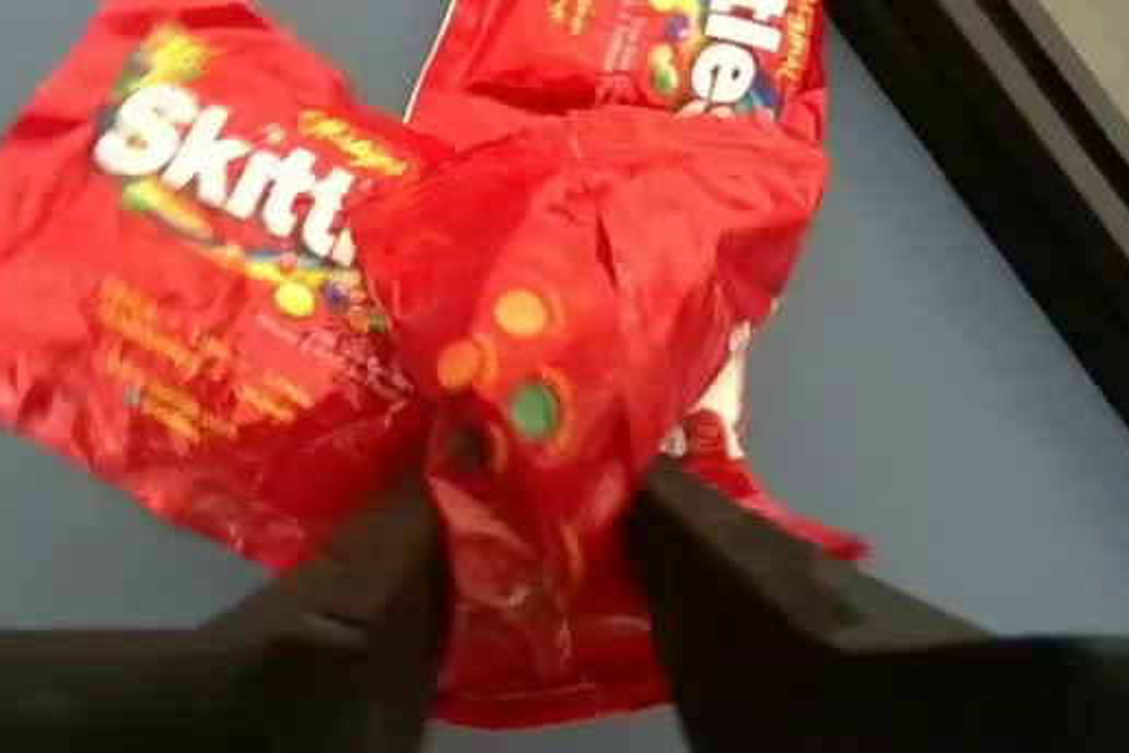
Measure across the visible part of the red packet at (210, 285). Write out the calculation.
Physical size ~ 6.7 cm
Endpoints: (83, 465), (347, 92)
Apparent size = sqrt((347 - 83)**2 + (465 - 92)**2) = 457 px
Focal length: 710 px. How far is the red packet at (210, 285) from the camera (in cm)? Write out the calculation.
Depth = focal length * physical size / apparent size = 710 * 6.7 / 457 = 10.4 cm
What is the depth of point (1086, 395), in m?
0.138
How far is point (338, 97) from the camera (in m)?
0.109
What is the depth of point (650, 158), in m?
0.096
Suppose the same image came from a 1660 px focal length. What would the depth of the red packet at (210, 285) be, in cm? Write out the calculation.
Depth = focal length * physical size / apparent size = 1660 * 6.7 / 457 = 24.3 cm
